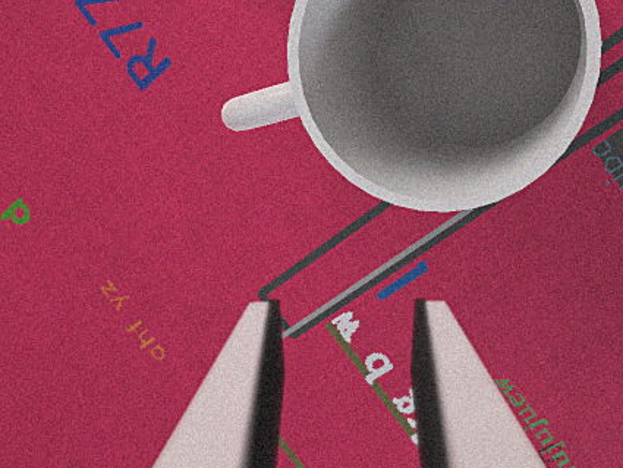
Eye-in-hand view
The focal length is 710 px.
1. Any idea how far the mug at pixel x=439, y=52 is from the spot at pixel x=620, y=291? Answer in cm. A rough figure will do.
11 cm
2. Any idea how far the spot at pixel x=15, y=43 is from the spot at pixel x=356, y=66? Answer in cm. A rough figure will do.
16 cm
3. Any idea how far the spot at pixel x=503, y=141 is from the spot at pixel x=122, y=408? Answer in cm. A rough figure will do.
22 cm
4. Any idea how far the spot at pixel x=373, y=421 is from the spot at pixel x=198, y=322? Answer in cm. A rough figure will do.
9 cm
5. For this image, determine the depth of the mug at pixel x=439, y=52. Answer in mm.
244 mm
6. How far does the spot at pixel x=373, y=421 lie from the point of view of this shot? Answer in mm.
300 mm
